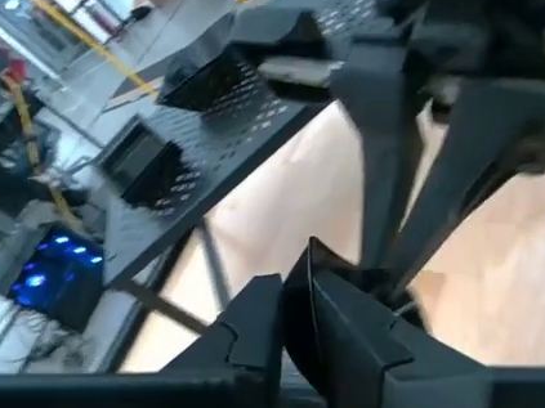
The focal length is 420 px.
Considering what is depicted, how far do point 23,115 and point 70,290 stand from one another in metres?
1.06

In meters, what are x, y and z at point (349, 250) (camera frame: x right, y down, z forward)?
(0.072, 0.044, 0.395)

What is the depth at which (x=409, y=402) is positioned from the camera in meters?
0.05

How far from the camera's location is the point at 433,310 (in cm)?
31.3

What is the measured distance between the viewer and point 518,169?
0.15 meters

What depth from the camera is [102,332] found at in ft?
7.23

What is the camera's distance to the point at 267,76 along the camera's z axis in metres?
0.20

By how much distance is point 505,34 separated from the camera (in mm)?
134

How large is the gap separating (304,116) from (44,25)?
5516mm

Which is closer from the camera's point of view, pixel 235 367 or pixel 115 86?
pixel 235 367

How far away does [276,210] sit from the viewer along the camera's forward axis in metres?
0.50

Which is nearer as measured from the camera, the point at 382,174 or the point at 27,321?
the point at 382,174

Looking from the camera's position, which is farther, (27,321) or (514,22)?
(27,321)

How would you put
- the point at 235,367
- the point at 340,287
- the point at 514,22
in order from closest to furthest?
the point at 235,367 → the point at 340,287 → the point at 514,22

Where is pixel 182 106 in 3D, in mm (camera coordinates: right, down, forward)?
(-82, -88, 371)

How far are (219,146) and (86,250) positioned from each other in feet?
7.74

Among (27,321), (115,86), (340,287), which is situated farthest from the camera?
(115,86)

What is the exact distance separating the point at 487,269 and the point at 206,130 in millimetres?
244

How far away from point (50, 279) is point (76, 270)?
0.477 ft

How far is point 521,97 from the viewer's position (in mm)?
130

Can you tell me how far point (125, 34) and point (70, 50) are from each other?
0.81m

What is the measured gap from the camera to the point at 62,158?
11.092 feet

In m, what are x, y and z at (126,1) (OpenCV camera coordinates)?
(-1.851, -2.565, 5.185)
